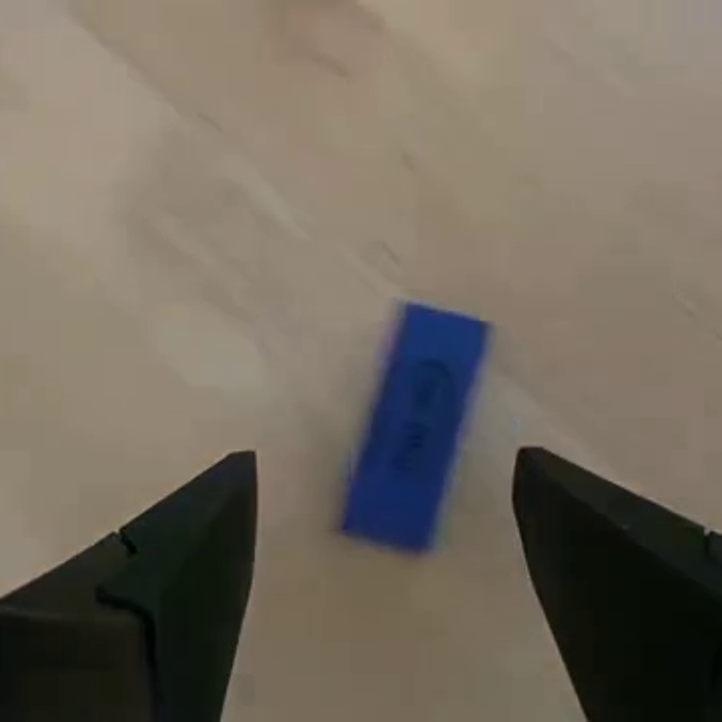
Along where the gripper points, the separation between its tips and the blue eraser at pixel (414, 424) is 3.2 centimetres.
